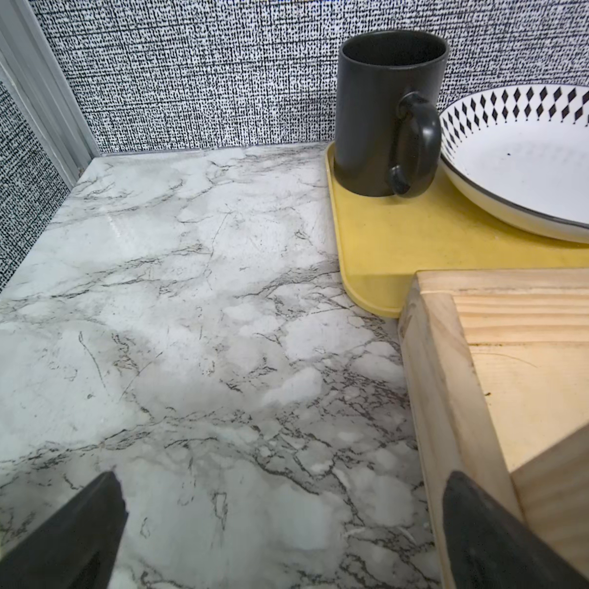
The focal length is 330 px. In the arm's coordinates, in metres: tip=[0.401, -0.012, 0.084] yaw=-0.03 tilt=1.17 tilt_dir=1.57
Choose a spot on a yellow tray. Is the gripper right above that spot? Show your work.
Yellow tray: pixel (429, 231)
Spot straight below the gripper: (287, 528)
Gap right in the image: about 0.117 m
Gap up in the image: about 0.180 m
Image right, in the arm's axes = (cos(yaw), sin(yaw)) = (cos(-0.03), sin(-0.03)) = (1.000, -0.030)
Image up, in the arm's axes = (-sin(yaw), cos(yaw)) = (0.030, 1.000)
Move = gap right * image right + gap up * image up = 0.117 * (1.000, -0.030) + 0.180 * (0.030, 1.000) = (0.122, 0.176) m
Goal = tip + move = (0.401, -0.012) + (0.122, 0.176) = (0.523, 0.164) m
Distance to move = sqrt(0.122^2 + 0.176^2) = 0.214 m
Lined up (within 0.02 m)? 0.214 >= 0.02, so no
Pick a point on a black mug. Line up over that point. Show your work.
Black mug: pixel (380, 156)
Spot straight below the gripper: (287, 528)
Gap right in the image: about 0.083 m
Gap up in the image: about 0.227 m
Image right, in the arm's axes = (cos(yaw), sin(yaw)) = (cos(-0.03), sin(-0.03)) = (1.000, -0.030)
Image up, in the arm's axes = (-sin(yaw), cos(yaw)) = (0.030, 1.000)
Move = gap right * image right + gap up * image up = 0.083 * (1.000, -0.030) + 0.227 * (0.030, 1.000) = (0.090, 0.225) m
Goal = tip + move = (0.401, -0.012) + (0.090, 0.225) = (0.491, 0.213) m
Distance to move = sqrt(0.090^2 + 0.225^2) = 0.242 m
Already lined up (within 0.02 m)? 0.242 >= 0.02, so no
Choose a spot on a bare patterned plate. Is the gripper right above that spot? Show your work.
Bare patterned plate: pixel (586, 164)
Spot straight below the gripper: (287, 528)
Gap right in the image: about 0.265 m
Gap up in the image: about 0.241 m
Image right, in the arm's axes = (cos(yaw), sin(yaw)) = (cos(-0.03), sin(-0.03)) = (1.000, -0.030)
Image up, in the arm's axes = (-sin(yaw), cos(yaw)) = (0.030, 1.000)
Move = gap right * image right + gap up * image up = 0.265 * (1.000, -0.030) + 0.241 * (0.030, 1.000) = (0.272, 0.233) m
Goal = tip + move = (0.401, -0.012) + (0.272, 0.233) = (0.673, 0.221) m
Distance to move = sqrt(0.272^2 + 0.233^2) = 0.358 m
Lined up (within 0.02 m)? 0.358 >= 0.02, so no
